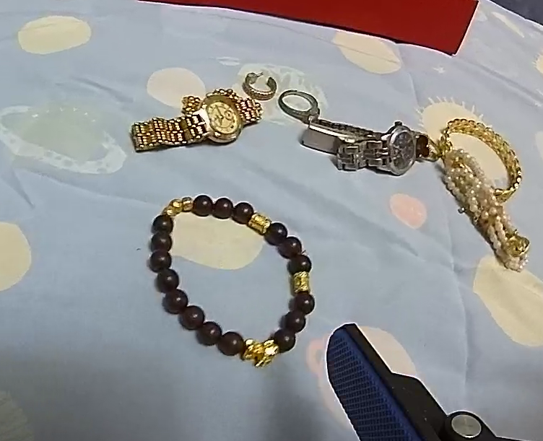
| depth at point 368,16 (centimeters) | 28.6 |
| estimated 3D distance, point 324,6 to point 368,16 (centimeters) | 3.3 |
| point 324,6 range from camera (centimeters) | 28.0 |
| point 264,11 depth (from camera) (centimeters) | 28.2 |
| depth to point 185,225 (centimeters) | 17.0 |
| measured distance point 126,348 to point 185,225 (centimeters) | 5.4 |
| point 372,150 depth estimate (centimeters) | 20.9 |
| point 84,264 depth value (centimeters) | 14.9 |
